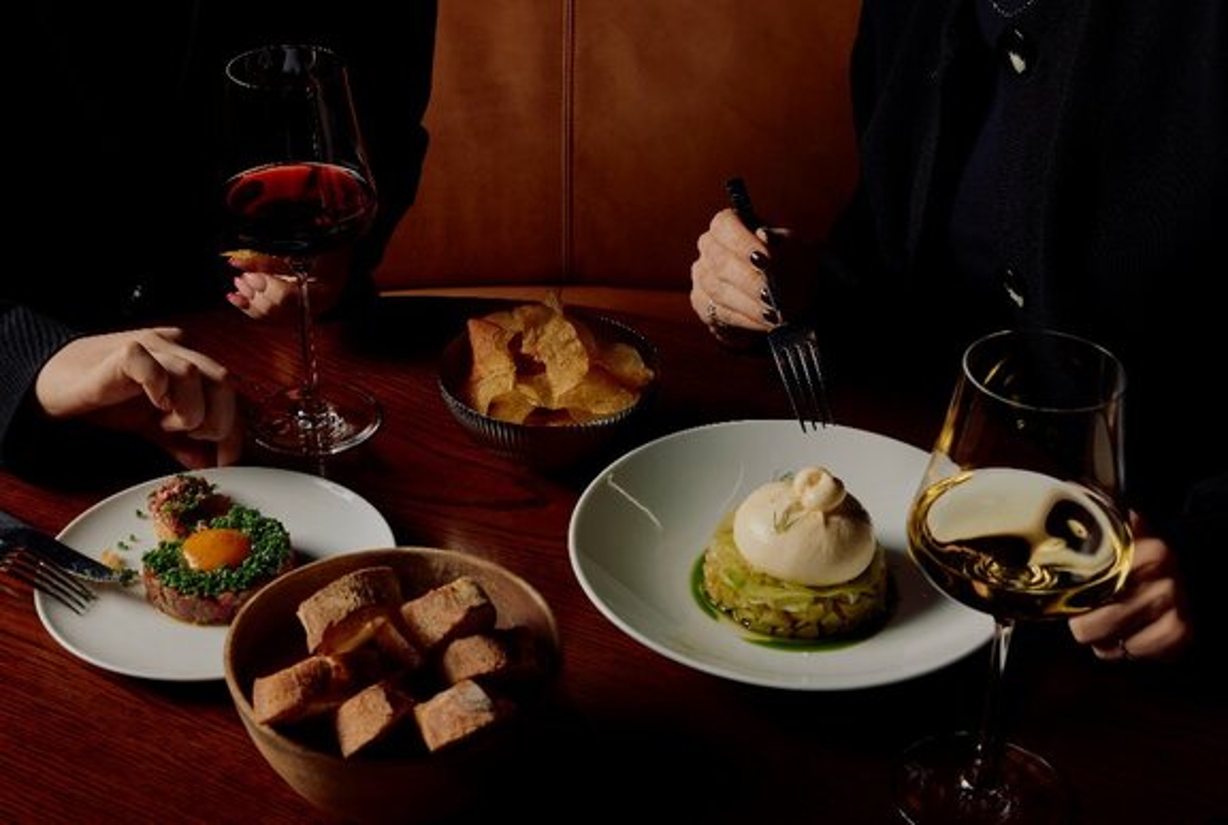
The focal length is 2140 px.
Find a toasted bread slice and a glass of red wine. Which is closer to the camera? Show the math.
Toasted bread slice: pixel (310, 687), depth ~ 100.4 cm
Glass of red wine: pixel (299, 216), depth ~ 127.2 cm
Compare the depths: 100.4 < 127.2
Answer: toasted bread slice
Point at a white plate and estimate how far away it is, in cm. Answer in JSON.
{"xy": [683, 514], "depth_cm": 124.4}
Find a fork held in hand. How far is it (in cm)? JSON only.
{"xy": [789, 335], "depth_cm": 131.8}
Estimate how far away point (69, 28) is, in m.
1.563
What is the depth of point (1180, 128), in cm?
133.8
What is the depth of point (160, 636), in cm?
113.8
